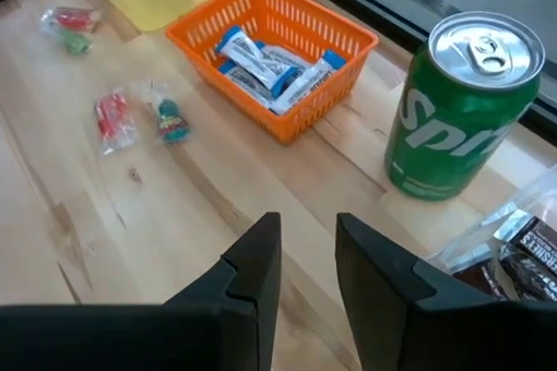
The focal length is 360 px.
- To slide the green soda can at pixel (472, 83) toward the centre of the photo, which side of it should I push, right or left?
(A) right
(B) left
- A
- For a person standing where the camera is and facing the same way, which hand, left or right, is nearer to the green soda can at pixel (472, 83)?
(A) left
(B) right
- B
